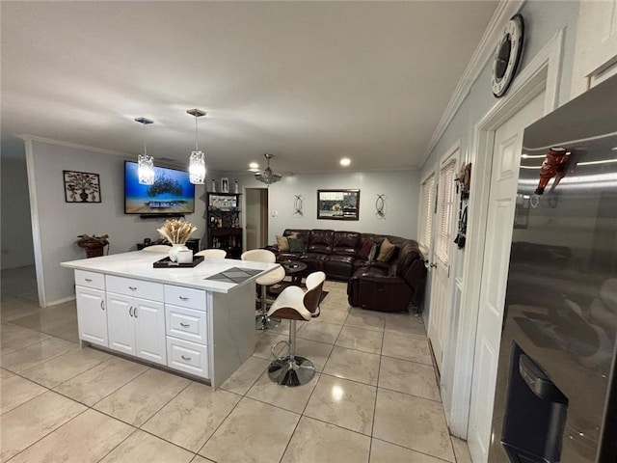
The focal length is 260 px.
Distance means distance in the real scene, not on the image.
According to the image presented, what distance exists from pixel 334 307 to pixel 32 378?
333 cm

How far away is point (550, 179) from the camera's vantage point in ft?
2.02

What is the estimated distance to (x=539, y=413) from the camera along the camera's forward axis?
67 cm

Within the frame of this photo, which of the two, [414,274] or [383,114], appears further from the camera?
[414,274]

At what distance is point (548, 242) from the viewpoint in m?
0.64

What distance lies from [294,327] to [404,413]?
41.8 inches

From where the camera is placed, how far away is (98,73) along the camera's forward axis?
178cm

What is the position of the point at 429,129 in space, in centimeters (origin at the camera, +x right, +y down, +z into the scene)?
(138, -116, 290)

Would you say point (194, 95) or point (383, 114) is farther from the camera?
point (383, 114)

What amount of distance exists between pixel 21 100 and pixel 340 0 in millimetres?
2937

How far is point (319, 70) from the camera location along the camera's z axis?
67.1 inches

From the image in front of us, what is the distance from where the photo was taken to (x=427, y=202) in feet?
14.8

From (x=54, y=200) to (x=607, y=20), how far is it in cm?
545

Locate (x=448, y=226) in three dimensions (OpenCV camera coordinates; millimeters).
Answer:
(1357, -51, 2469)

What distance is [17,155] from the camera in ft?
17.0

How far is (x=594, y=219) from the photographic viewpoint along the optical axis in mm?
489

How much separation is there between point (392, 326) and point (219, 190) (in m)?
5.76

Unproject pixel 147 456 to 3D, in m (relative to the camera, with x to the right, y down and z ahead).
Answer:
(-0.99, 1.38, 1.57)

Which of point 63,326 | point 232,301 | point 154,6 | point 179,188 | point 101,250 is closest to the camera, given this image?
point 154,6

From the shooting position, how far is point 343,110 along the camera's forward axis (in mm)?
2381

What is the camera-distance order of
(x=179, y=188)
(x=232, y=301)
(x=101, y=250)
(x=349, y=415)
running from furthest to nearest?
(x=179, y=188), (x=101, y=250), (x=232, y=301), (x=349, y=415)

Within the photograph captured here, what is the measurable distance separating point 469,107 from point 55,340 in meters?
4.57
